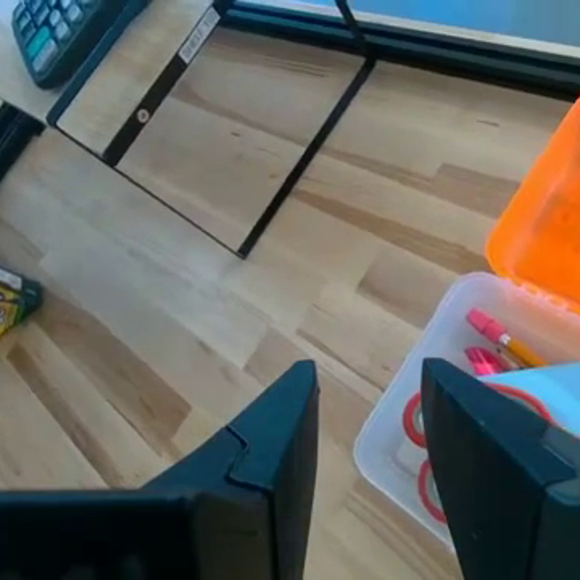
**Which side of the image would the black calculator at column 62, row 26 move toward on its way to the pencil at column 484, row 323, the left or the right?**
right

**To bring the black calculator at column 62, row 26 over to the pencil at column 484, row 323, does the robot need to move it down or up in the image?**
down

